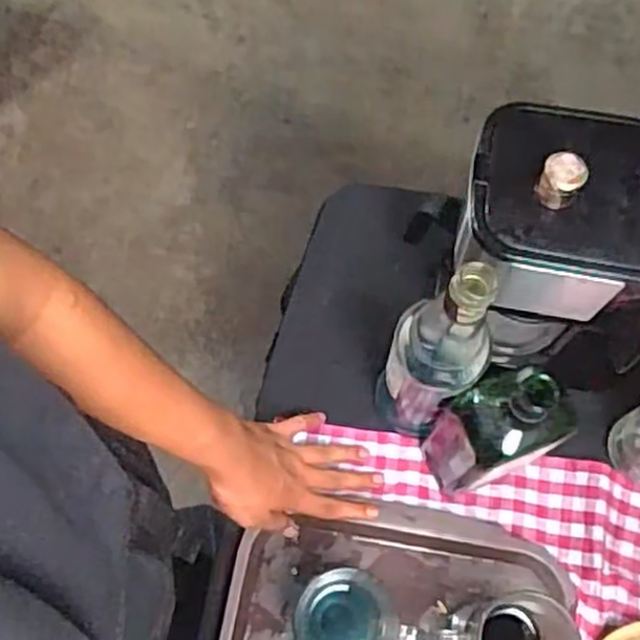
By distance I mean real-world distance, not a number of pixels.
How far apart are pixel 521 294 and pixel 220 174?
1208 mm

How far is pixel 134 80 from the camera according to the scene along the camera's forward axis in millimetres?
1734

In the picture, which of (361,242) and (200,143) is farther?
(200,143)

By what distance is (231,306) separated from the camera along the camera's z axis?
1.56m

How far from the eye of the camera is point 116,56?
5.735ft

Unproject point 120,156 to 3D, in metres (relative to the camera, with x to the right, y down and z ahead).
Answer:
(-0.426, -0.347, 1.667)

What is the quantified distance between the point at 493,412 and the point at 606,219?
0.16m

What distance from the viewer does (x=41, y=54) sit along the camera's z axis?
1724 millimetres

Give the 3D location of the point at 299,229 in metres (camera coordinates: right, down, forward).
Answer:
(-0.043, -0.190, 1.634)

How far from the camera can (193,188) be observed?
1.67m

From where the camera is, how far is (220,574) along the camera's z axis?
2.317 ft

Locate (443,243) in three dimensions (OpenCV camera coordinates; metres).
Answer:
(0.121, -0.074, 0.759)

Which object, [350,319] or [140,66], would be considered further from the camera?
[140,66]

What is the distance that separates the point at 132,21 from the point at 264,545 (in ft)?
4.81

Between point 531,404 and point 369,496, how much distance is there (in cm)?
23.2

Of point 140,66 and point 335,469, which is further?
point 140,66

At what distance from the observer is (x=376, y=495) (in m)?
0.73

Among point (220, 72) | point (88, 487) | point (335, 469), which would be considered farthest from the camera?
point (220, 72)

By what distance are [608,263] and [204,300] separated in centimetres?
110.6

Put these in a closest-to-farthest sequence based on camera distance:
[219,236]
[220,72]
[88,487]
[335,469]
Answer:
[88,487] < [335,469] < [219,236] < [220,72]

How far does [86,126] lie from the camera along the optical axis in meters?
1.68

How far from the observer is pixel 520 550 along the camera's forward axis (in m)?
0.71

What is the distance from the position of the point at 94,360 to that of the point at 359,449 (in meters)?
0.33
